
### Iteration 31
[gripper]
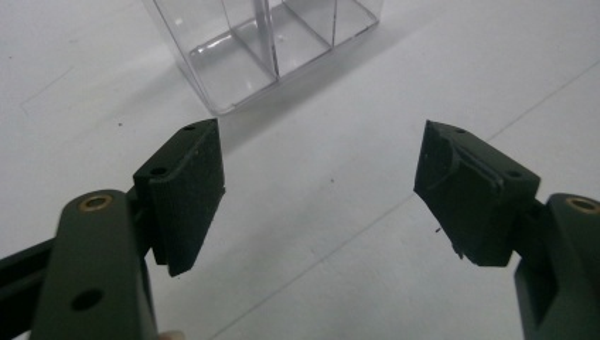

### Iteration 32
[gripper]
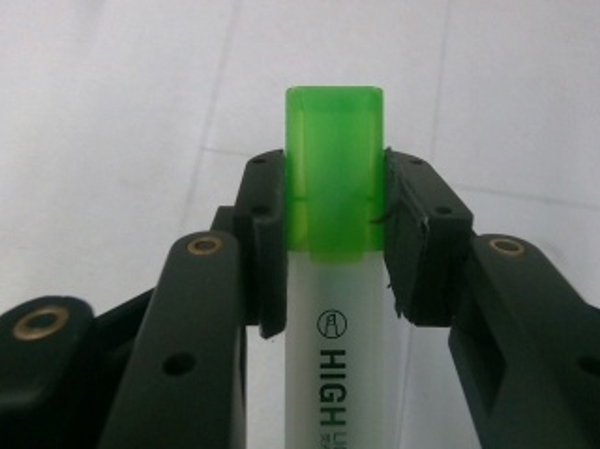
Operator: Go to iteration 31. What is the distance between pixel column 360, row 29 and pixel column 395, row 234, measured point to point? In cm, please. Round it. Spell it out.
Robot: thirteen centimetres
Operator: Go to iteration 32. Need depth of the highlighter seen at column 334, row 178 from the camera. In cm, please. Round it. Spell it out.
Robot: ten centimetres
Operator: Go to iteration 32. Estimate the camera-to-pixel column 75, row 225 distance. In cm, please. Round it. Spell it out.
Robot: seventeen centimetres
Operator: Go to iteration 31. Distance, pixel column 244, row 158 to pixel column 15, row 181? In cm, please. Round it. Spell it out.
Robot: thirteen centimetres
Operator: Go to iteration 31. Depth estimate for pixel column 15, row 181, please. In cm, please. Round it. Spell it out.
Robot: seventeen centimetres
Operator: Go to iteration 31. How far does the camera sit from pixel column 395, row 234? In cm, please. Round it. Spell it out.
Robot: fourteen centimetres
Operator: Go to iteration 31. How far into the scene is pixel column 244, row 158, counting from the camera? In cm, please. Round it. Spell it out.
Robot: sixteen centimetres
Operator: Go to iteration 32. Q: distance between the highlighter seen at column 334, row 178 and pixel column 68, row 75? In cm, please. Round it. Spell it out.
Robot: fifteen centimetres
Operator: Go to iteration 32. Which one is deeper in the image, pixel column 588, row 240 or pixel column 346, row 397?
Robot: pixel column 588, row 240
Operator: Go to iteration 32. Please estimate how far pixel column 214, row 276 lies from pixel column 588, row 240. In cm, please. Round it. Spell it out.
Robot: sixteen centimetres
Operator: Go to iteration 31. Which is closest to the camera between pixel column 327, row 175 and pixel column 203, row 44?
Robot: pixel column 327, row 175
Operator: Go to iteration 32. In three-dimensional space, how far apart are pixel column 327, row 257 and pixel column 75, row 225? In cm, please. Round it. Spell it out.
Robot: twelve centimetres
